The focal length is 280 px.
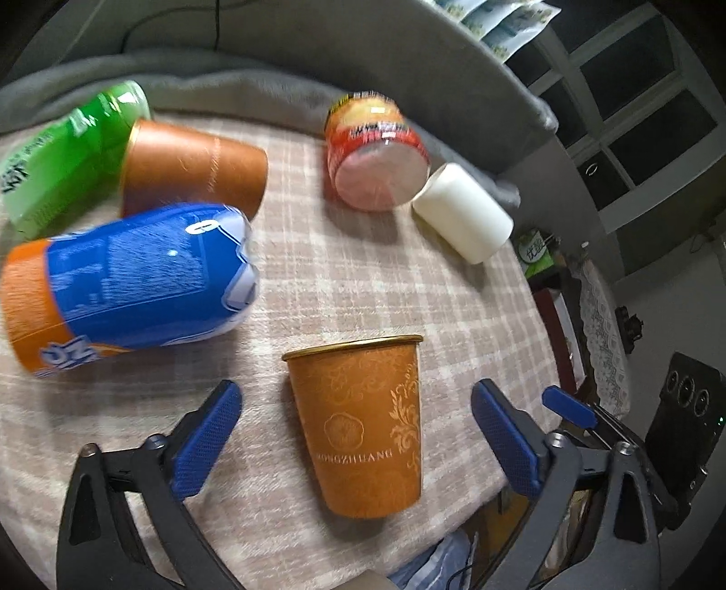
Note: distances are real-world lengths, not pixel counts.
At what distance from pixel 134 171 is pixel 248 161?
0.064 meters

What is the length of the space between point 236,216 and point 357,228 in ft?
0.449

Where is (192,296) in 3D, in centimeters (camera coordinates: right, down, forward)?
(-6.2, -0.2, 9.1)

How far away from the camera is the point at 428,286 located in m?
0.249

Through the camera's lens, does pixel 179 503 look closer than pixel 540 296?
Yes

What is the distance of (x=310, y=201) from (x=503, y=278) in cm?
27.5

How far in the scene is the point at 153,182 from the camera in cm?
9.5

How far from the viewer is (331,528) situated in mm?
123

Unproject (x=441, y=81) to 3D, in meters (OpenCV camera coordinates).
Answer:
(0.098, -0.259, 0.241)

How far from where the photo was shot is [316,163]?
23.6 centimetres

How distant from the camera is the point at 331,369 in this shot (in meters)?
0.106

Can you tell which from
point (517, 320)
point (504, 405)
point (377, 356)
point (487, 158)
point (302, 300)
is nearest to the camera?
point (504, 405)

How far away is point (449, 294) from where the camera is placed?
263 mm

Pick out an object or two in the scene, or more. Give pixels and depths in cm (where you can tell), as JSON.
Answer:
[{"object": "green bottle", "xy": [68, 154]}, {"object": "plaid-covered cushion", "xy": [345, 272], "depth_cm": 20.5}, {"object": "white cup", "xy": [463, 213], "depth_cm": 24.6}, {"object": "red-labelled clear jar", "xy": [377, 154]}, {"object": "orange paper cup", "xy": [363, 425], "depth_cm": 10.3}, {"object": "blue-and-orange labelled bottle", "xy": [132, 286], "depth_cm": 7.6}]

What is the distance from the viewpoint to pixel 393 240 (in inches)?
9.80

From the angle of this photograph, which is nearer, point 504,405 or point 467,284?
point 504,405

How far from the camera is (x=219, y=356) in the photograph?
136 mm

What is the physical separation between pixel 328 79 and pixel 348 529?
1.271 ft
